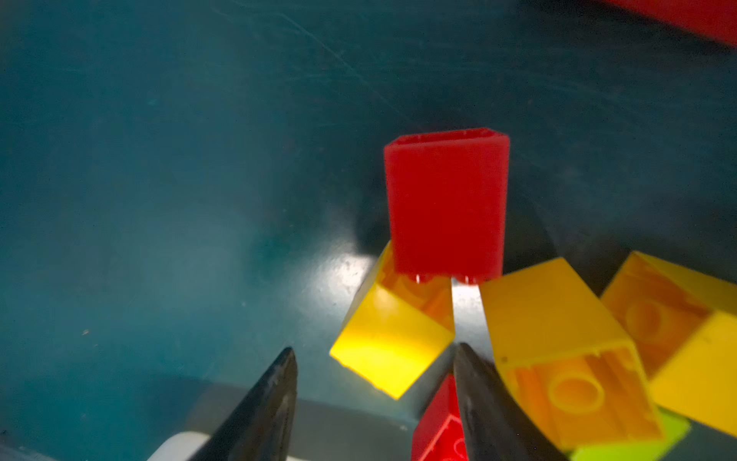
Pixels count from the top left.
- If you push the yellow brick at <674, 306> sideways from its left side, as seen from the camera, does it move toward the gripper or away from the gripper?
= away from the gripper
- If the yellow lego at <569, 367> were moved to the opposite side of the gripper, would it then be to the right of the gripper from the camera's view?
= no
- If the yellow lego at <569, 367> were slid left in the camera's view with the gripper held still, would the two get closer?
= yes
